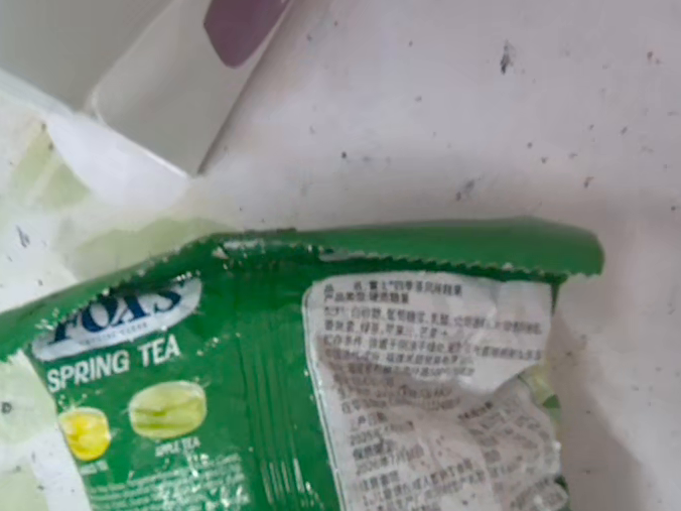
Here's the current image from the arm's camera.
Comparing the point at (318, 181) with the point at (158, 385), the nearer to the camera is the point at (158, 385).
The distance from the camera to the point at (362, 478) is 13 cm.
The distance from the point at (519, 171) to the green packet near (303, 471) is 9 cm.
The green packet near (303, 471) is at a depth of 13 cm.
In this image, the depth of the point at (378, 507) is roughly 14 cm.
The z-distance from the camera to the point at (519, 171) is 18 cm.
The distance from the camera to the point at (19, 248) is 19 cm.
